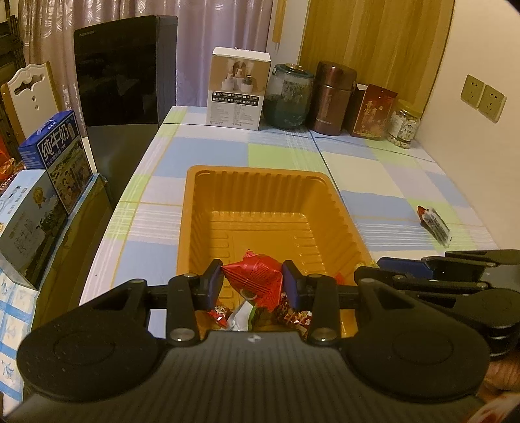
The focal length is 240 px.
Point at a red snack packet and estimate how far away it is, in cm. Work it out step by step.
Pixel: (257, 278)
Edges: (241, 295), (272, 258)
Size in pixels = √((272 - 241)² + (295 - 258)²) = 48 px
Actual size ≈ 3.0 cm
Distance = focal length · actual size / size in pixels = 240 · 3.0 / 48 = 15.0 cm
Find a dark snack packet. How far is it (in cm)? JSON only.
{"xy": [435, 225], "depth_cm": 36.8}
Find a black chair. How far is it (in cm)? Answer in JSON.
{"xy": [123, 81], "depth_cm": 62.9}
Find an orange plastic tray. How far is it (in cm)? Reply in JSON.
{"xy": [263, 195], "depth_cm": 36.2}
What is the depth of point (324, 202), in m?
0.35
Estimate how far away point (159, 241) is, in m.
0.31
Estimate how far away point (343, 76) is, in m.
0.53
